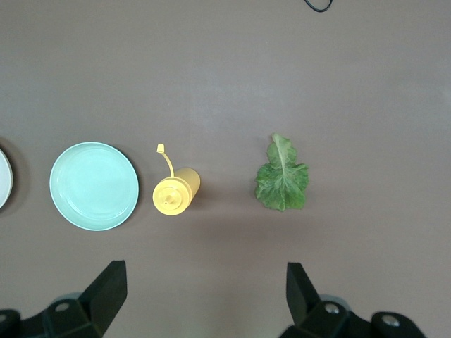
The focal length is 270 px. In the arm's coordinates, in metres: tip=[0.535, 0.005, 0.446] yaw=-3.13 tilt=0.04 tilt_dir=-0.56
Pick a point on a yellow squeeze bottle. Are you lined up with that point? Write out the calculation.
Yellow squeeze bottle: at (174, 193)
Where the gripper would land: (227, 177)
Offset right in the picture ≈ -0.080 m
Offset up in the picture ≈ -0.003 m
Picture right, in the arm's axes = (cos(yaw), sin(yaw)) = (cos(-3.13), sin(-3.13)) = (-1.000, -0.012)
Picture up, in the arm's axes = (-sin(yaw), cos(yaw)) = (0.012, -1.000)
Move = offset right × picture right + offset up × picture up = -0.080 × (-1.000, -0.012) + (-0.003) × (0.012, -1.000) = (0.080, 0.004) m
Target = tip + move = (0.535, 0.005) + (0.080, 0.004) = (0.615, 0.009) m
Distance to move = √(0.080² + 0.004²) = 0.080 m
Lined up (within 0.02 m)? 0.080 ≥ 0.02, so no
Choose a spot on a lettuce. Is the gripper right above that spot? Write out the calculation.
Lettuce: at (282, 179)
Where the gripper would land: (227, 177)
Offset right in the picture ≈ 0.121 m
Offset up in the picture ≈ -0.004 m
Picture right, in the arm's axes = (cos(yaw), sin(yaw)) = (cos(-3.13), sin(-3.13)) = (-1.000, -0.012)
Picture up, in the arm's axes = (-sin(yaw), cos(yaw)) = (0.012, -1.000)
Move = offset right × picture right + offset up × picture up = 0.121 × (-1.000, -0.012) + (-0.004) × (0.012, -1.000) = (-0.121, 0.003) m
Target = tip + move = (0.535, 0.005) + (-0.121, 0.003) = (0.414, 0.008) m
Distance to move = √((-0.121)² + 0.003²) = 0.121 m
Lined up (within 0.02 m)? 0.121 ≥ 0.02, so no
